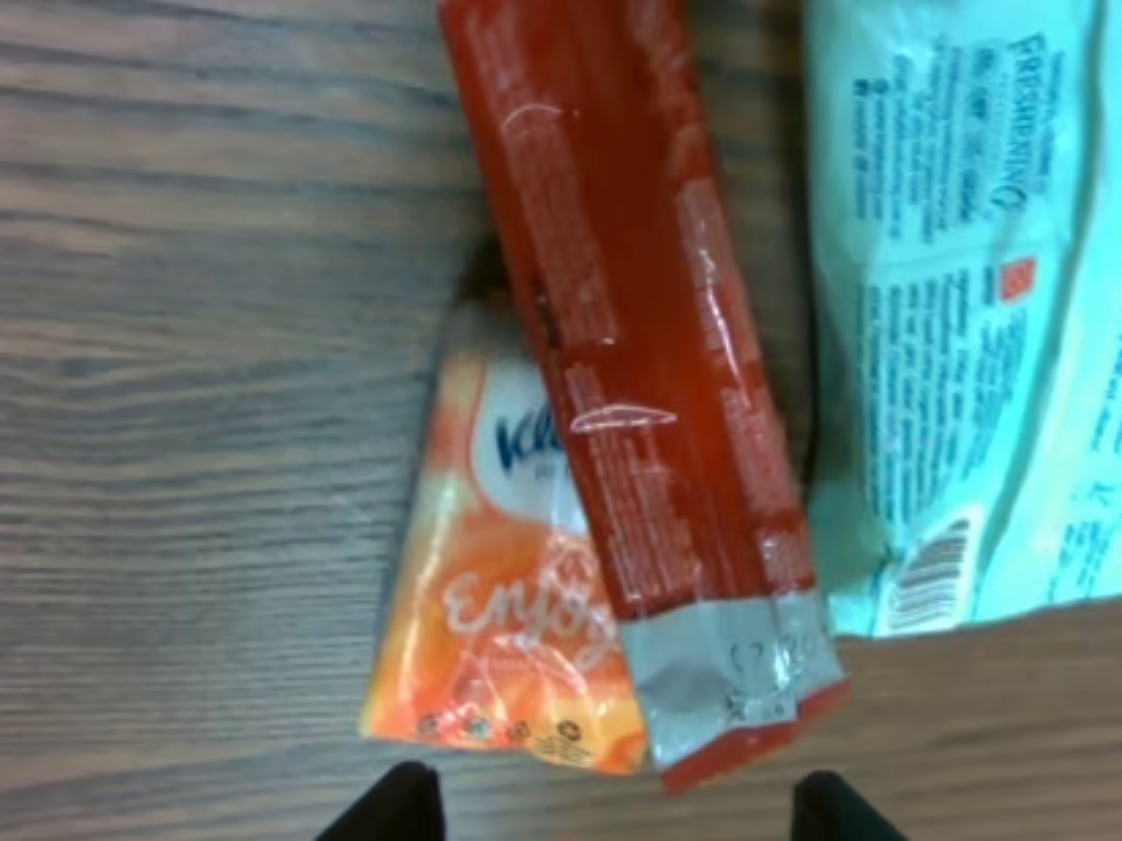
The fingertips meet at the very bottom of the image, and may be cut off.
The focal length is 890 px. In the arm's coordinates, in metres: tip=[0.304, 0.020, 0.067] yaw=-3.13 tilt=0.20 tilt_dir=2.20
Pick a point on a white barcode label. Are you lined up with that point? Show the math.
White barcode label: at (926, 591)
Going straight down, the gripper lands at: (589, 542)
Error right in the image ≈ 0.059 m
Error up in the image ≈ -0.019 m
Image right, in the arm's axes = (cos(yaw), sin(yaw)) = (cos(-3.13), sin(-3.13)) = (-1.000, -0.012)
Image up, in the arm's axes = (-sin(yaw), cos(yaw)) = (0.012, -1.000)
Move = error right * image right + error up * image up = 0.059 * (-1.000, -0.012) + (-0.019) * (0.012, -1.000) = (-0.059, 0.018) m
Target = tip + move = (0.304, 0.020) + (-0.059, 0.018) = (0.245, 0.038) m
Length of the move = sqrt((-0.059)^2 + 0.018^2) = 0.062 m
Lined up (within 0.02 m)? 0.062 >= 0.02, so no
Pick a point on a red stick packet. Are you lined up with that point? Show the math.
Red stick packet: at (574, 69)
Going straight down, the gripper lands at: (589, 542)
Error right in the image ≈ 0.000 m
Error up in the image ≈ 0.066 m
Image right, in the arm's axes = (cos(yaw), sin(yaw)) = (cos(-3.13), sin(-3.13)) = (-1.000, -0.012)
Image up, in the arm's axes = (-sin(yaw), cos(yaw)) = (0.012, -1.000)
Move = error right * image right + error up * image up = 0.000 * (-1.000, -0.012) + 0.066 * (0.012, -1.000) = (0.001, -0.066) m
Target = tip + move = (0.304, 0.020) + (0.001, -0.066) = (0.305, -0.046) m
Length of the move = sqrt(0.001^2 + (-0.066)^2) = 0.066 m
Lined up (within 0.02 m)? 0.066 >= 0.02, so no
